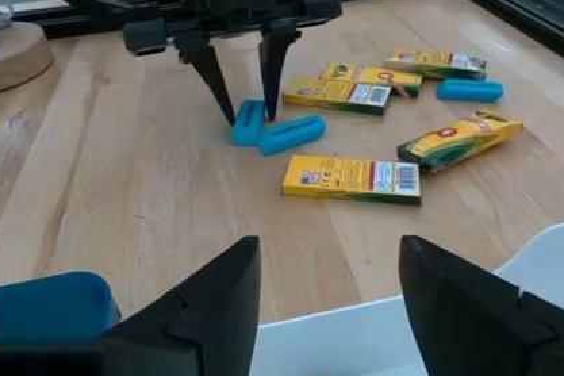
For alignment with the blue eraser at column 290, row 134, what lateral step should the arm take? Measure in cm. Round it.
left by 1 centimeter
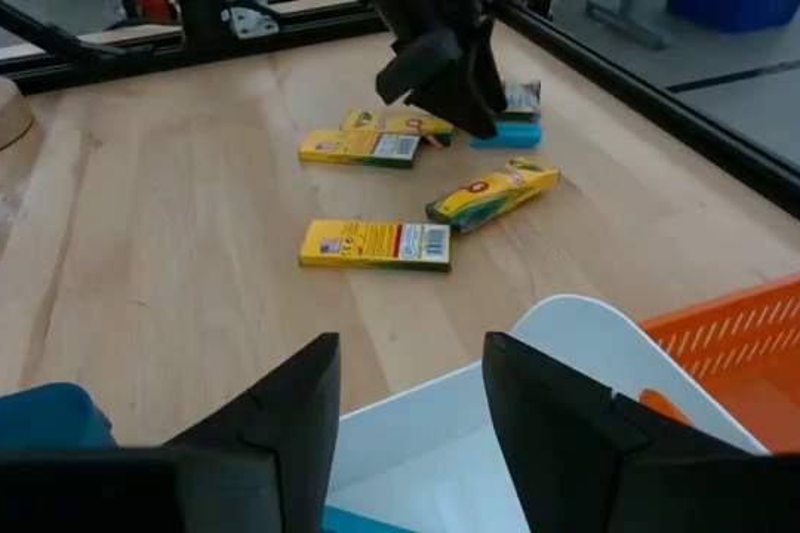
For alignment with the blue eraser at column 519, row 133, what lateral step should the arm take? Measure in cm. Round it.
right by 12 centimeters
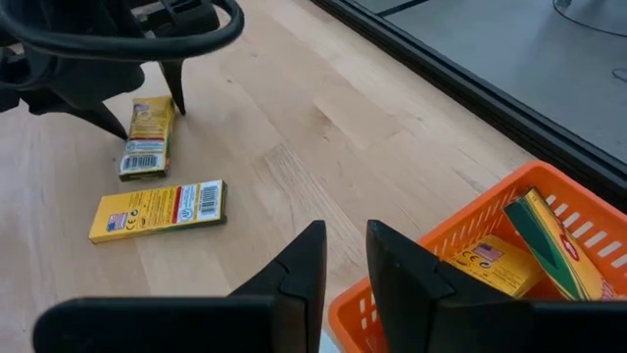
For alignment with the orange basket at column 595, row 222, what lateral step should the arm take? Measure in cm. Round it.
right by 14 centimeters
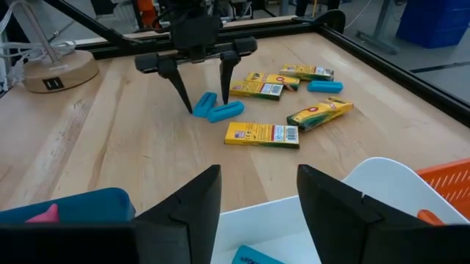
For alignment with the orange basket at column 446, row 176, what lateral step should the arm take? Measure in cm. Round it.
right by 17 centimeters
